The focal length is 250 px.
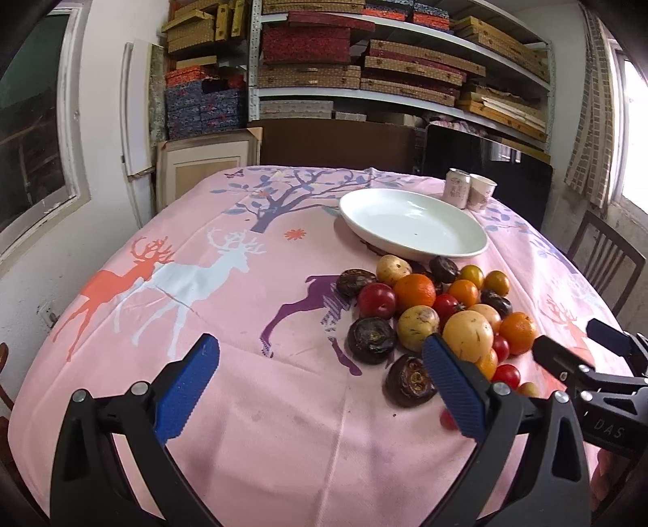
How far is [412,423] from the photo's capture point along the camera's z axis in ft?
0.489

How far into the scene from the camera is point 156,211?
1.266 m

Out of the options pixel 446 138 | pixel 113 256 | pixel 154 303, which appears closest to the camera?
pixel 154 303

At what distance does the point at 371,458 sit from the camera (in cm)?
12.8

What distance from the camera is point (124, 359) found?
0.162 meters

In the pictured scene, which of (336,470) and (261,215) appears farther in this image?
(261,215)

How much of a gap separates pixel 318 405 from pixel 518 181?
5.245 feet

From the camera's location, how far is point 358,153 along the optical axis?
1195 millimetres

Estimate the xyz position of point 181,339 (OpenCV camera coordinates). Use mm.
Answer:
(-128, 66, 197)

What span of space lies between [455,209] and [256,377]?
452mm

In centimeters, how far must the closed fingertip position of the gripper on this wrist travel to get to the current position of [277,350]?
9.1

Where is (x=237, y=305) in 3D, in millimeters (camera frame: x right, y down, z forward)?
(-85, 40, 245)

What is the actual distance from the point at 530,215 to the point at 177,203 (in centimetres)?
179.1

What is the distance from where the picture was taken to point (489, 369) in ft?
0.511

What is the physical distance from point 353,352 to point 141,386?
0.166 metres

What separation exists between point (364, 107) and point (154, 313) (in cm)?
143.5

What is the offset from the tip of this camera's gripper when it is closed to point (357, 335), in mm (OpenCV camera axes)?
(31, 21, 69)

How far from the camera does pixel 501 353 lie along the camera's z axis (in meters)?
0.177

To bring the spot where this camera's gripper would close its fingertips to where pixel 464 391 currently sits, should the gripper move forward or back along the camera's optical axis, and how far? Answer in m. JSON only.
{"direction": "back", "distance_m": 0.062}

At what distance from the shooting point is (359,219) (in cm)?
40.6

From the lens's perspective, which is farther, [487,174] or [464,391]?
[487,174]

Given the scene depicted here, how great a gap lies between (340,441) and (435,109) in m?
1.472

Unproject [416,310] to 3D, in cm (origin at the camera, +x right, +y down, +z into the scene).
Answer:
(8.4, 3.8, 20.3)

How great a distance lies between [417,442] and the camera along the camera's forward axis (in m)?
0.136

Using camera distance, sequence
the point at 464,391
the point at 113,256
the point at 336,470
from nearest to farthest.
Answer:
1. the point at 464,391
2. the point at 336,470
3. the point at 113,256

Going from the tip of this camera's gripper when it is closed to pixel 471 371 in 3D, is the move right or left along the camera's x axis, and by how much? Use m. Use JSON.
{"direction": "right", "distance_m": 0.056}

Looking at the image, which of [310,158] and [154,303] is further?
[310,158]
